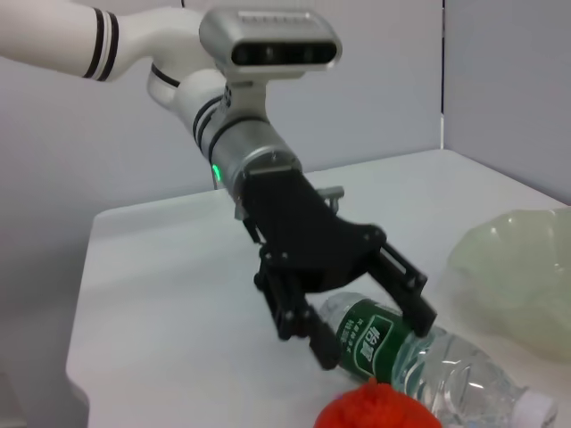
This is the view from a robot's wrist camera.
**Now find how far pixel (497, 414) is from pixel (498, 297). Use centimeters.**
17.2 centimeters

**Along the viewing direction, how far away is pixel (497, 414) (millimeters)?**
346 millimeters

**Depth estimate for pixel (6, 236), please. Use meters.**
0.814 meters

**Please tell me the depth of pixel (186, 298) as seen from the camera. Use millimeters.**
573 millimeters

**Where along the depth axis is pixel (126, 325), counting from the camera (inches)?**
21.1 inches

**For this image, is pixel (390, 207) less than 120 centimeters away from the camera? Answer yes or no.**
yes

